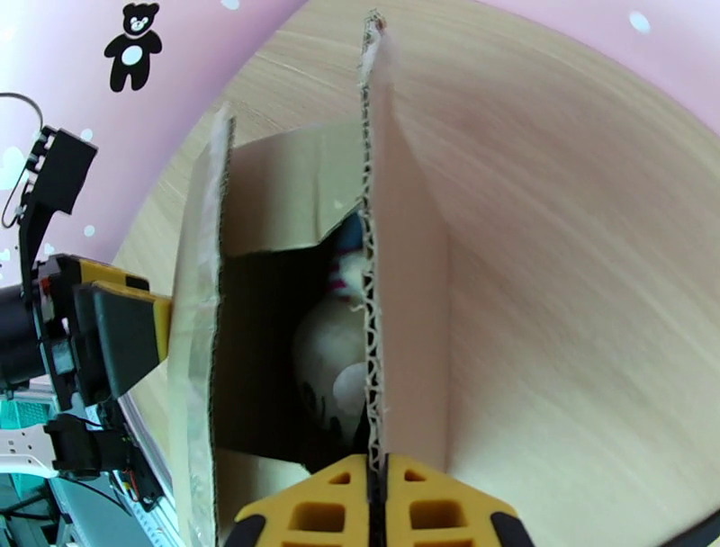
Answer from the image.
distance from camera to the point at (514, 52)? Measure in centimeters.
32.3 centimeters
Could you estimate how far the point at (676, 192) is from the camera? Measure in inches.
9.6 inches
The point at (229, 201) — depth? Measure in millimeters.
180 millimeters
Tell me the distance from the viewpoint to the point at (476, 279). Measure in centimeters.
30.1 centimeters
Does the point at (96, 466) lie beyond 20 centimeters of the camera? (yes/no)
yes
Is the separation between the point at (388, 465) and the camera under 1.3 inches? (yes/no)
no
